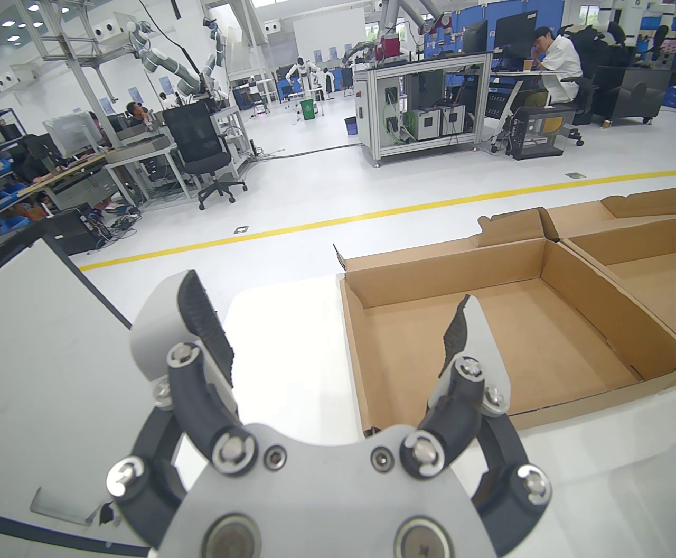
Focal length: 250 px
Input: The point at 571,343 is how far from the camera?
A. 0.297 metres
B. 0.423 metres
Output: A.
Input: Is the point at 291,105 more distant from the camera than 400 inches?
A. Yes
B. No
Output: B.
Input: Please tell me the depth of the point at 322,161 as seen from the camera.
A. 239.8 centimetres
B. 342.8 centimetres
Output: B.
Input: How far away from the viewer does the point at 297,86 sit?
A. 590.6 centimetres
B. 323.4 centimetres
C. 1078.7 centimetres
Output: A.
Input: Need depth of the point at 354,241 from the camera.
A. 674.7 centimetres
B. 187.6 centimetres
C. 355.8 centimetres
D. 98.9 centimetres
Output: B.
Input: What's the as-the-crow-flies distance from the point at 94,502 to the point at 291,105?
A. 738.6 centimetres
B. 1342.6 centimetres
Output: A.
